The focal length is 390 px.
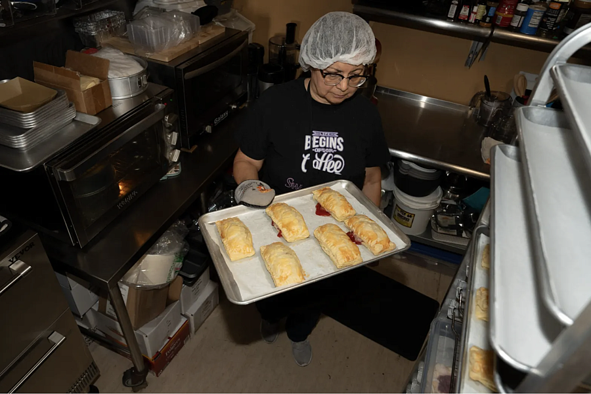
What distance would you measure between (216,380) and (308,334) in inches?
21.8

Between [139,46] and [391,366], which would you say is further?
[391,366]

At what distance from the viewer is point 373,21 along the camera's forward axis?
2576 mm

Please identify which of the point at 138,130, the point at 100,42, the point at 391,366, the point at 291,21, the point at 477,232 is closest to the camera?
the point at 477,232

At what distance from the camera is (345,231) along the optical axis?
158cm

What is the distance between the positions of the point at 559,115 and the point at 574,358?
727 millimetres

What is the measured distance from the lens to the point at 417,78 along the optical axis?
272 centimetres

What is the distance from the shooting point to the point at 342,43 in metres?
1.45

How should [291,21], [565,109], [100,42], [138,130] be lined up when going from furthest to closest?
[291,21] → [100,42] → [138,130] → [565,109]

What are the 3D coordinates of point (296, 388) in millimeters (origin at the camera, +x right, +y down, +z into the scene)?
(5, 1033, 2117)

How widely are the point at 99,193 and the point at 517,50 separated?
2480 millimetres

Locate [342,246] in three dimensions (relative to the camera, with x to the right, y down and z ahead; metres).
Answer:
(0.17, 0.18, 1.42)

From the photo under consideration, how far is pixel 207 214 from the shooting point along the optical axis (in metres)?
1.57

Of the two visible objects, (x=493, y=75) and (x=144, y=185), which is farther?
(x=493, y=75)

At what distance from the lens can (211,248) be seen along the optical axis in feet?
4.74

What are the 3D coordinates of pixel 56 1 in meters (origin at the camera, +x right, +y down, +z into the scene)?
(-1.05, -0.86, 1.72)

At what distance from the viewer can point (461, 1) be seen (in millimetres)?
2256

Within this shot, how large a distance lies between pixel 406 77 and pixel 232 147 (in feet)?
4.53

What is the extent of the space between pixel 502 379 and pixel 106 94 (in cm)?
156

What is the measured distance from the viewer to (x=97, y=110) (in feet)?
4.94

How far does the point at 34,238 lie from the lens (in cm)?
133

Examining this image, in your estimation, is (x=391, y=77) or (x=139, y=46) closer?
(x=139, y=46)

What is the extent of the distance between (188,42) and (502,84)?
1.98m
